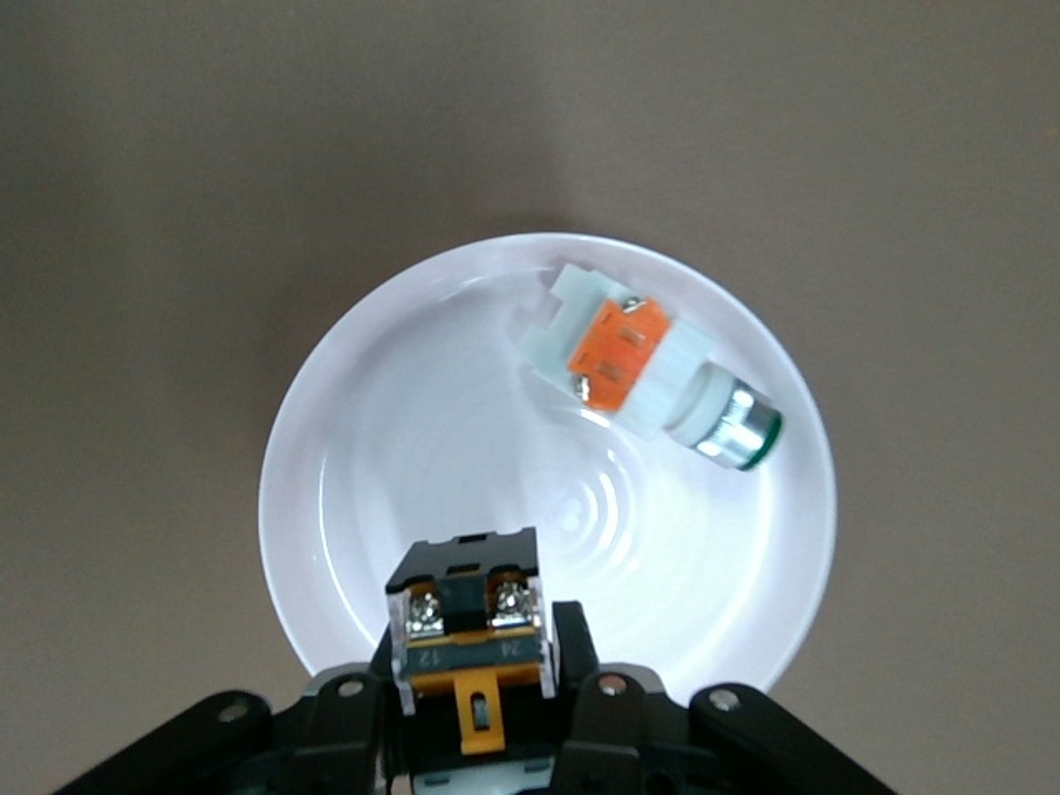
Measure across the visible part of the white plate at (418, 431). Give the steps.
Actual span ≈ 17.9 cm
Opposite edges: (271, 439), (834, 484)
Apparent span = sqrt((834 - 271)^2 + (484 - 439)^2) = 565 px
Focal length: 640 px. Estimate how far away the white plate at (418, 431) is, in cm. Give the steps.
Depth = focal length * actual span / apparent span = 640 * 17.9 / 565 = 20.3 cm
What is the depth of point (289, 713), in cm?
11.7
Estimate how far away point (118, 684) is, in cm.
22.4
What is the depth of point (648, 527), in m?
0.223
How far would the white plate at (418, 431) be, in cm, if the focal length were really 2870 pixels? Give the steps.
Depth = focal length * actual span / apparent span = 2870 * 17.9 / 565 = 90.9 cm
